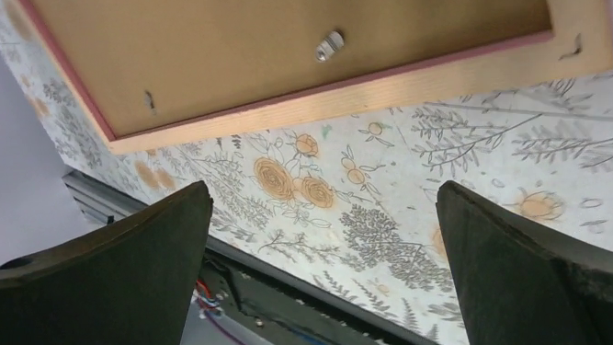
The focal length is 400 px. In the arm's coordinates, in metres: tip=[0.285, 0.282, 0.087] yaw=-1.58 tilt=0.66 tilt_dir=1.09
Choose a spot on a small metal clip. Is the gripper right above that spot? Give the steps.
Small metal clip: at (331, 44)
Going straight down, the gripper lands at: (411, 105)
Offset right in the picture ≈ -0.043 m
Offset up in the picture ≈ 0.025 m
Picture right, in the arm's axes = (cos(yaw), sin(yaw)) = (cos(-1.58), sin(-1.58)) = (-0.009, -1.000)
Picture up, in the arm's axes = (-sin(yaw), cos(yaw)) = (1.000, -0.009)
Move = offset right × picture right + offset up × picture up = -0.043 × (-0.009, -1.000) + 0.025 × (1.000, -0.009) = (0.025, 0.043) m
Goal = tip + move = (0.285, 0.282) + (0.025, 0.043) = (0.310, 0.325) m
Length of the move = √(0.025² + 0.043²) = 0.050 m
Lined up (within 0.02 m)? 0.050 ≥ 0.02, so no
